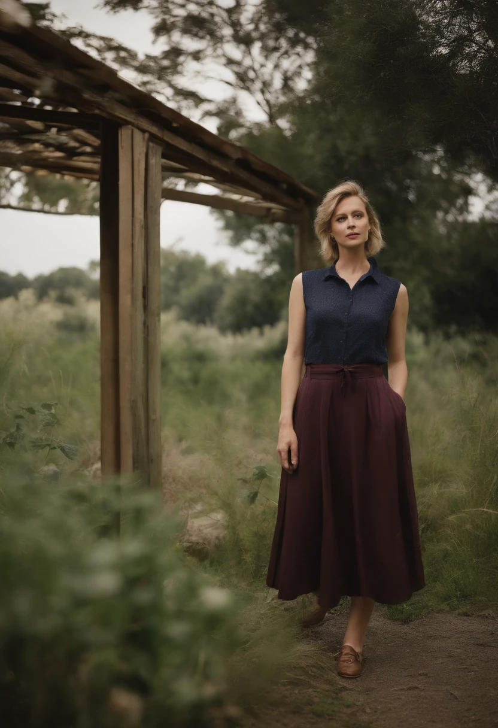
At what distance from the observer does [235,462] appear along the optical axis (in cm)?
504

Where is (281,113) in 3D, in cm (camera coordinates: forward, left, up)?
(700, -37, 283)

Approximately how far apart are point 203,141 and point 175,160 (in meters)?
0.37

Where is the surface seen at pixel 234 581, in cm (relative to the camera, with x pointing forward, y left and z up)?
(389, 9, -137)

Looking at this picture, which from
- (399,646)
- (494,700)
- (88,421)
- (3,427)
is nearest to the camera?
(494,700)

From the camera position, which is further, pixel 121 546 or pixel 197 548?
pixel 197 548

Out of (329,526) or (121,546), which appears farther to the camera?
(329,526)

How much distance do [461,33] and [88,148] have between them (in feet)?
9.07

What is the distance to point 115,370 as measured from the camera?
3779 millimetres

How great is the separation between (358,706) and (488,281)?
16.3 ft

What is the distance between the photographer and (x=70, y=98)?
320 centimetres

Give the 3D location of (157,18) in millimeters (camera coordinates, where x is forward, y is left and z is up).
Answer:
(6812, 1003, 3793)

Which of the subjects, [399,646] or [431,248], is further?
[431,248]

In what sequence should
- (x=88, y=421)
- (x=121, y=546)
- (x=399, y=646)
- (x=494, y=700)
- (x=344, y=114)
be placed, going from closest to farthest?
1. (x=121, y=546)
2. (x=494, y=700)
3. (x=399, y=646)
4. (x=344, y=114)
5. (x=88, y=421)

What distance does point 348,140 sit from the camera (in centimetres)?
619

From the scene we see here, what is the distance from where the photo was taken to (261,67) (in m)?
7.18

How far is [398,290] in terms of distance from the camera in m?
2.96

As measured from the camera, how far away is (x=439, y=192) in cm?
618

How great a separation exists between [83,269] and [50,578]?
19158mm

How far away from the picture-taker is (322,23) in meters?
5.00

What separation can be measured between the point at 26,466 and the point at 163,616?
5.08ft

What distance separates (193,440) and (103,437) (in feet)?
6.23

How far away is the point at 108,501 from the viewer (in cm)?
234
